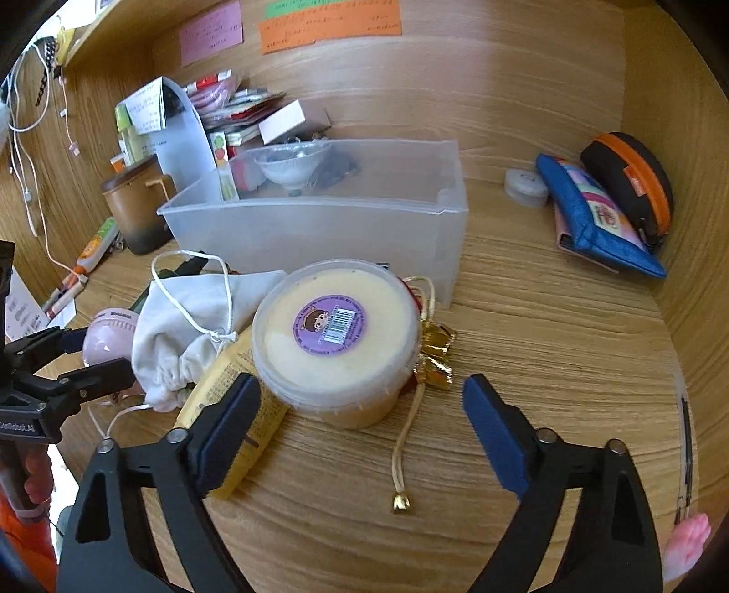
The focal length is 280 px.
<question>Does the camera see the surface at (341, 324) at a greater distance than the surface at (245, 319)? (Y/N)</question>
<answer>N.</answer>
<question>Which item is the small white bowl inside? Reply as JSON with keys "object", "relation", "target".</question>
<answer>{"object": "small white bowl", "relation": "in", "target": "clear plastic bin"}</answer>
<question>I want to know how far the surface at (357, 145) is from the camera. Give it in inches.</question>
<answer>The camera is 10.6in from the surface at (357, 145).</answer>
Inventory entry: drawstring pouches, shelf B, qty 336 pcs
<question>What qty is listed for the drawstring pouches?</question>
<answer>336 pcs</answer>
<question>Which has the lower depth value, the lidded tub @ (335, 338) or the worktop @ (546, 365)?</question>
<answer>Should be the lidded tub.</answer>
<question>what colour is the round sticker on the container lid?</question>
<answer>Purple</answer>
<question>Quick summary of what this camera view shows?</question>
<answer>A gripper's open jaws face a cluttered wooden desk with a round lidded container, a drawstring pouch, a clear plastic bin and other small items.</answer>
